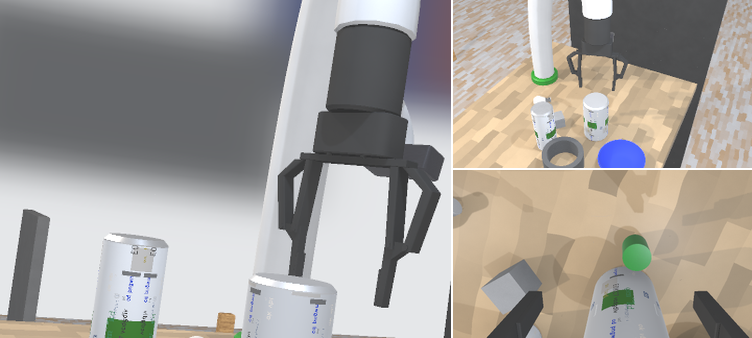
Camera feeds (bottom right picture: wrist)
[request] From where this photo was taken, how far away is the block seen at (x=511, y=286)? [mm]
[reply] Its depth is about 213 millimeters.
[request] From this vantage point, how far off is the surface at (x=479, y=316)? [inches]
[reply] I'd estimate 11 inches.
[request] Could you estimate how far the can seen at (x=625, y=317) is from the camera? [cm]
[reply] Close to 15 centimeters.
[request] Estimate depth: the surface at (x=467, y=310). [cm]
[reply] Roughly 27 centimeters from the viewpoint.
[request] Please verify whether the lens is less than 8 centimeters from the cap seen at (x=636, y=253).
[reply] no
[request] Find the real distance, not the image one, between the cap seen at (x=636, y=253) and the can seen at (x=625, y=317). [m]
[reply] 0.06 meters
